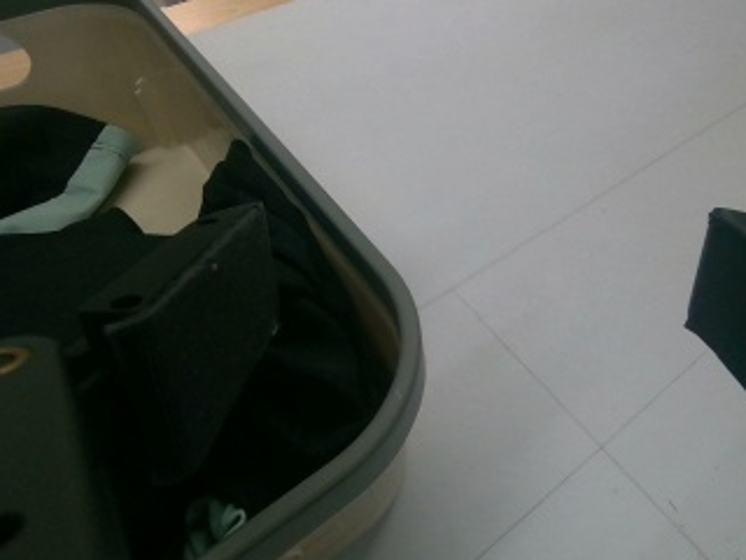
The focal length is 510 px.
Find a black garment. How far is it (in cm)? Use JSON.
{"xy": [22, 145], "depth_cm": 23.3}
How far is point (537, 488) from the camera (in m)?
0.18
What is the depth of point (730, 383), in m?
0.21
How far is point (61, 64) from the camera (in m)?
0.24
